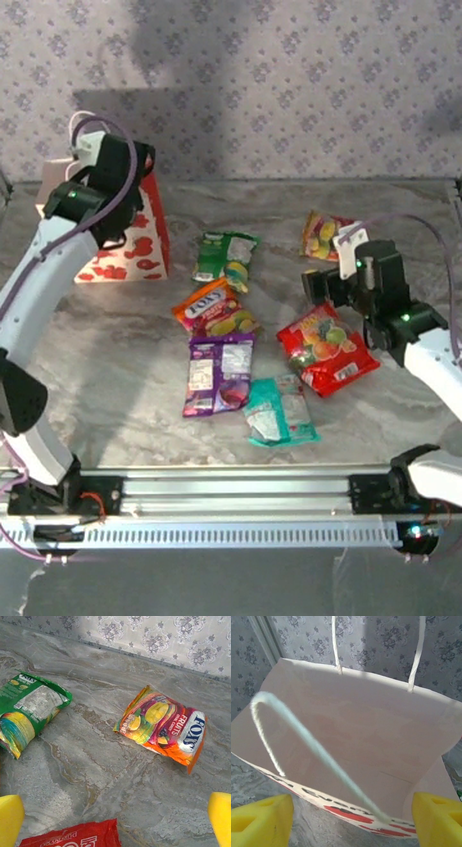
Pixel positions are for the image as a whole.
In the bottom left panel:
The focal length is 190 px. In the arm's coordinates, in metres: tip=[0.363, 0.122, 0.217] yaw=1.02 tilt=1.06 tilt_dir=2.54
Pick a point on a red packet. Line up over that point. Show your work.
Red packet: pixel (75, 839)
Spot straight below the gripper: (105, 835)
Error right in the image ~ -0.031 m
Error up in the image ~ -0.003 m
Image right, in the arm's axes = (cos(yaw), sin(yaw)) = (cos(1.02), sin(1.02)) = (0.523, 0.852)
Image up, in the arm's axes = (-sin(yaw), cos(yaw)) = (-0.852, 0.523)
Move = error right * image right + error up * image up = -0.031 * (0.523, 0.852) + (-0.003) * (-0.852, 0.523) = (-0.014, -0.028) m
New position = tip + move = (0.363, 0.122) + (-0.014, -0.028) = (0.349, 0.094) m
Distance to move = sqrt((-0.014)**2 + (-0.028)**2) = 0.031 m
Lined up before moving (within 0.02 m)? 0.031 >= 0.02, so no
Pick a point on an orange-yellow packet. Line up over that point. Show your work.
Orange-yellow packet: pixel (161, 727)
Spot straight below the gripper: (105, 835)
Error right in the image ~ 0.098 m
Error up in the image ~ 0.169 m
Image right, in the arm's axes = (cos(yaw), sin(yaw)) = (cos(1.02), sin(1.02)) = (0.523, 0.852)
Image up, in the arm's axes = (-sin(yaw), cos(yaw)) = (-0.852, 0.523)
Move = error right * image right + error up * image up = 0.098 * (0.523, 0.852) + 0.169 * (-0.852, 0.523) = (-0.093, 0.172) m
New position = tip + move = (0.363, 0.122) + (-0.093, 0.172) = (0.270, 0.294) m
Distance to move = sqrt((-0.093)**2 + 0.172**2) = 0.196 m
Lined up before moving (within 0.02 m)? 0.196 >= 0.02, so no
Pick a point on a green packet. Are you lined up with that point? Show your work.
Green packet: pixel (22, 709)
Spot straight below the gripper: (105, 835)
Error right in the image ~ -0.137 m
Error up in the image ~ 0.182 m
Image right, in the arm's axes = (cos(yaw), sin(yaw)) = (cos(1.02), sin(1.02)) = (0.523, 0.852)
Image up, in the arm's axes = (-sin(yaw), cos(yaw)) = (-0.852, 0.523)
Move = error right * image right + error up * image up = -0.137 * (0.523, 0.852) + 0.182 * (-0.852, 0.523) = (-0.227, -0.022) m
New position = tip + move = (0.363, 0.122) + (-0.227, -0.022) = (0.136, 0.100) m
Distance to move = sqrt((-0.227)**2 + (-0.022)**2) = 0.228 m
Lined up (within 0.02 m)? 0.228 >= 0.02, so no
